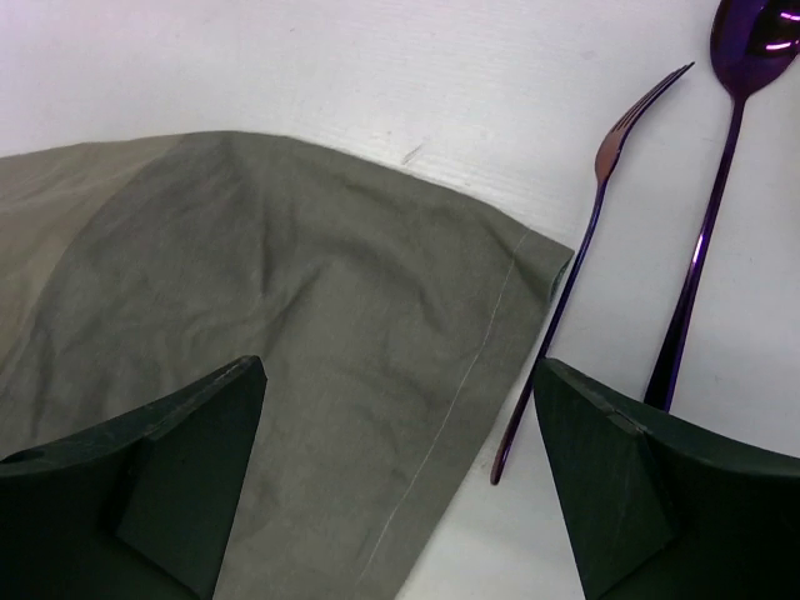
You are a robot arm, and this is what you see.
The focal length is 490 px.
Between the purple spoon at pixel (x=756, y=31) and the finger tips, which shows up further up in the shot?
The purple spoon at pixel (x=756, y=31) is further up in the shot.
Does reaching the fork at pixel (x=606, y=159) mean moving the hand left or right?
I'd say right.
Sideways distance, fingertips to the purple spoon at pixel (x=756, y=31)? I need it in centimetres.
14.8 centimetres right, roughly.
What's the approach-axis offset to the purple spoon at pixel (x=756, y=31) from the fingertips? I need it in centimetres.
Approx. 13.4 centimetres.
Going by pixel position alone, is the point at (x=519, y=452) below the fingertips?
Yes.
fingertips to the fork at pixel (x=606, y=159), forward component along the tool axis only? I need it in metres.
The fork at pixel (x=606, y=159): 0.119 metres.
